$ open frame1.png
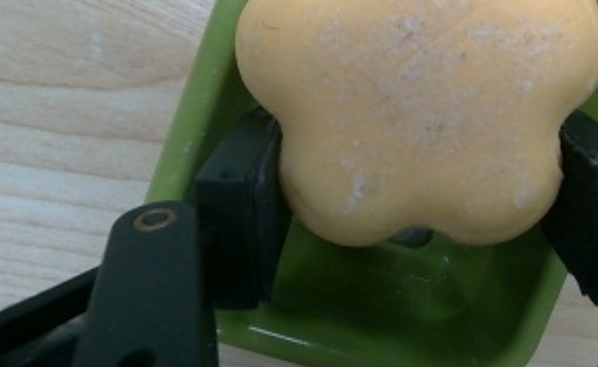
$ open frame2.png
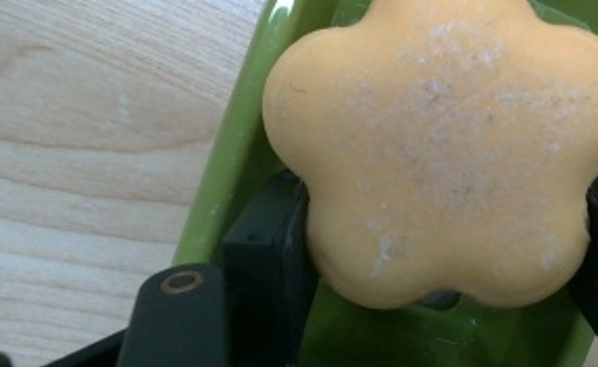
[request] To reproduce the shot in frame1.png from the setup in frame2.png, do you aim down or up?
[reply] down
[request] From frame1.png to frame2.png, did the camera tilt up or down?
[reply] up
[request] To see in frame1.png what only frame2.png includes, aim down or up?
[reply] up
